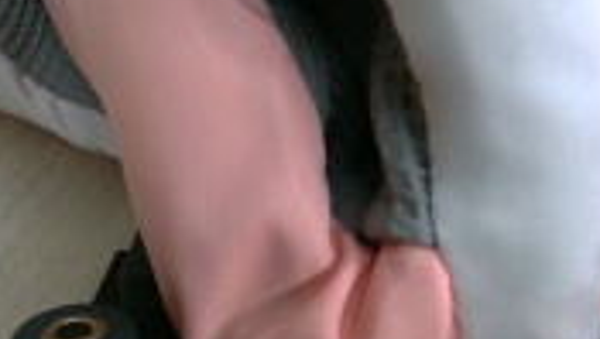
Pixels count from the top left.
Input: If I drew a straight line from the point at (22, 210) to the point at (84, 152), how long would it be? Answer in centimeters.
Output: Looks like 1.3 cm.
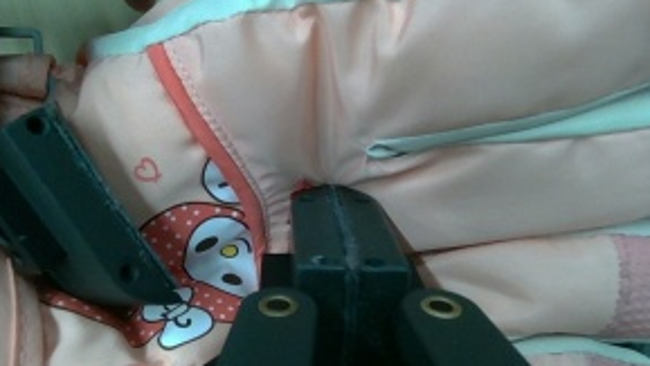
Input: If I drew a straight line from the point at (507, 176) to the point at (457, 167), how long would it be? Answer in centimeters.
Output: Looks like 1.2 cm.
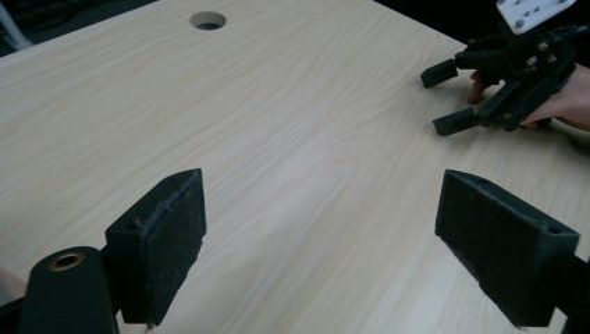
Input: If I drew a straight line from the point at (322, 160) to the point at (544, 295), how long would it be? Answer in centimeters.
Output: Looks like 23.6 cm.
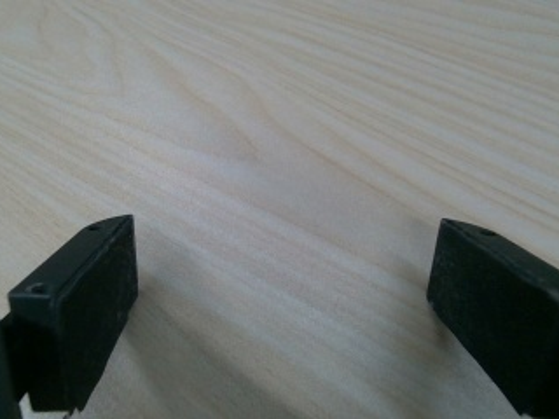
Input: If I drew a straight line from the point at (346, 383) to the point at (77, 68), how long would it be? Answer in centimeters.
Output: Looks like 14.1 cm.
